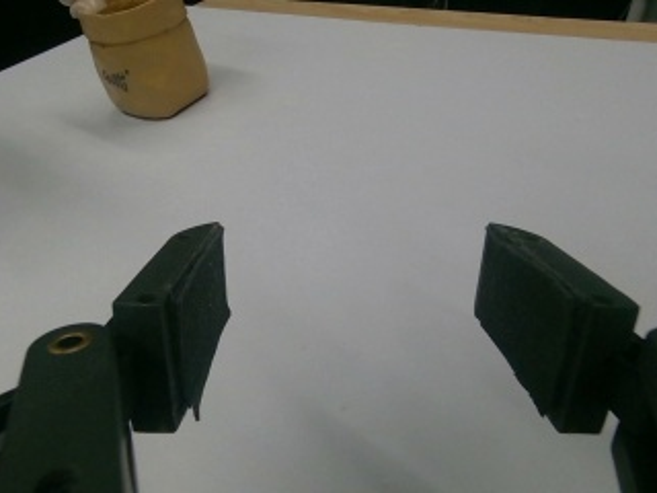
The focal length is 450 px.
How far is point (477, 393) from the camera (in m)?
0.147
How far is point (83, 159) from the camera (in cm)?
31.0
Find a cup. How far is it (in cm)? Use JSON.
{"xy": [146, 56], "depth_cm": 30.5}
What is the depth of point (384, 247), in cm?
20.3
